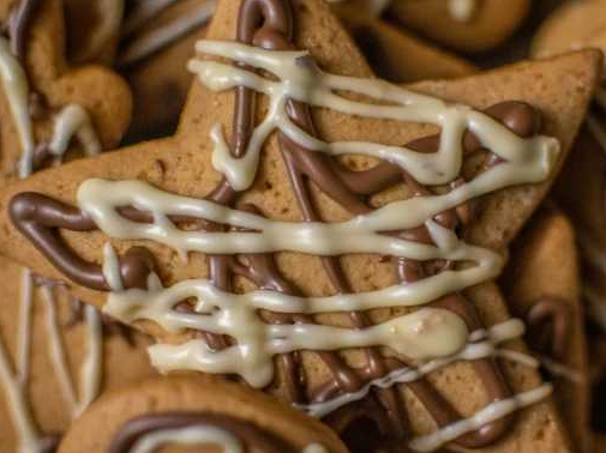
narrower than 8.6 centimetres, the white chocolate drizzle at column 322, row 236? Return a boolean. true
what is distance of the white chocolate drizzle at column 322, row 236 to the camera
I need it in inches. About 6.2 inches.
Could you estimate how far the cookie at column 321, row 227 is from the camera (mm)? 158 millimetres from the camera.
